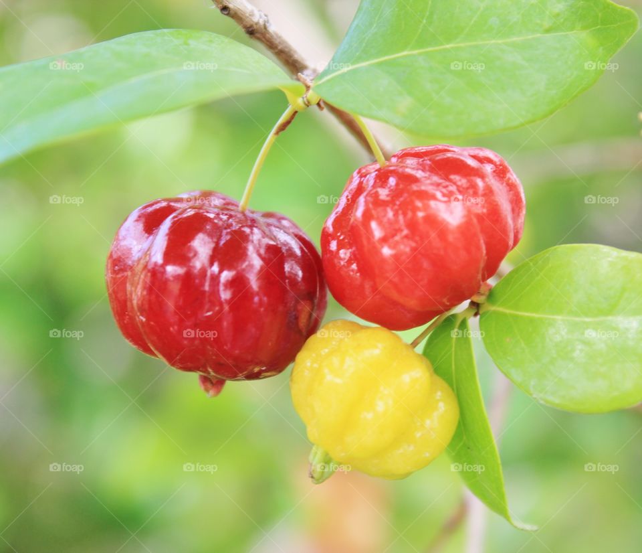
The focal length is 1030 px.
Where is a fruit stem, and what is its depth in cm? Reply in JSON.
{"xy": [265, 151], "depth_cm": 13.3}
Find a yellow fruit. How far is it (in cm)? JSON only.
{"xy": [372, 400], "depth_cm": 12.3}
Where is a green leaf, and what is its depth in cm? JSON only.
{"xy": [471, 415], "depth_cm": 12.6}
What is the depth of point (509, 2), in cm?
12.0
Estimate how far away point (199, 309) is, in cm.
12.5
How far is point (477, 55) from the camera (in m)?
0.118
